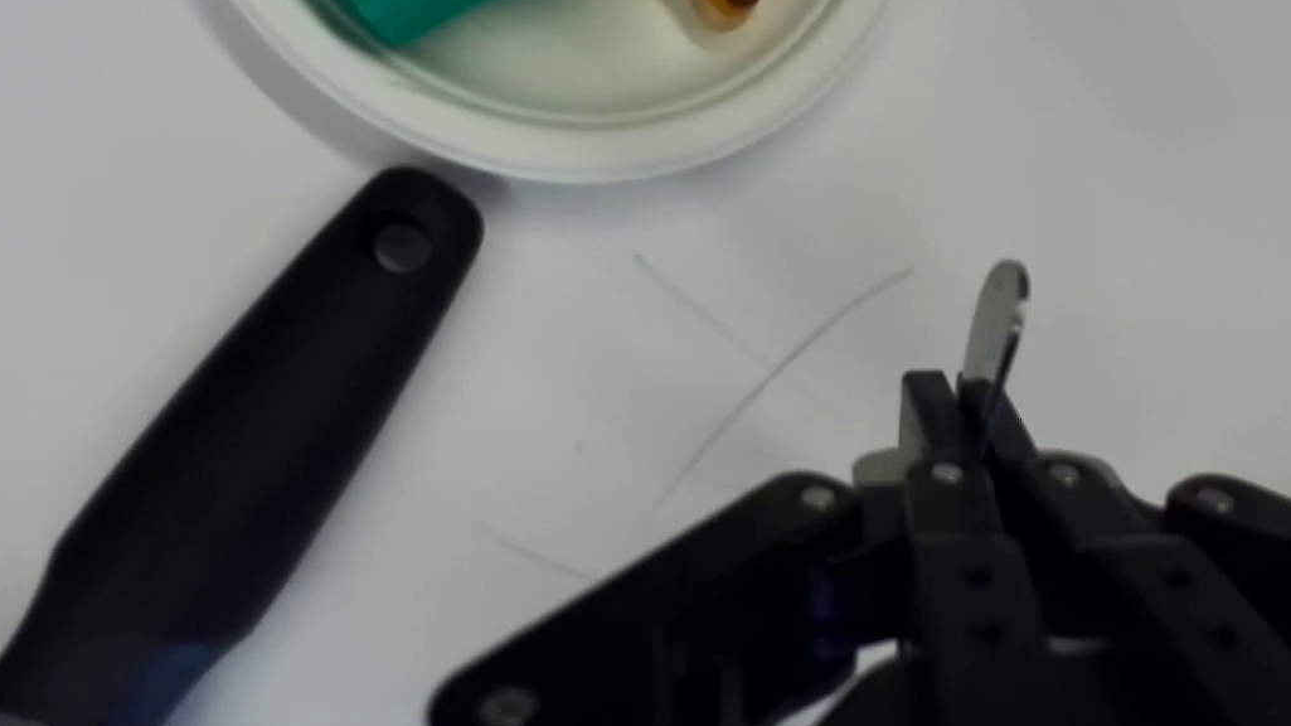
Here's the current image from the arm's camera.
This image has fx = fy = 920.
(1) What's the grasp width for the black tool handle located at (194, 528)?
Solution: Measured across, the black tool handle located at (194, 528) comes to 3.4 centimeters.
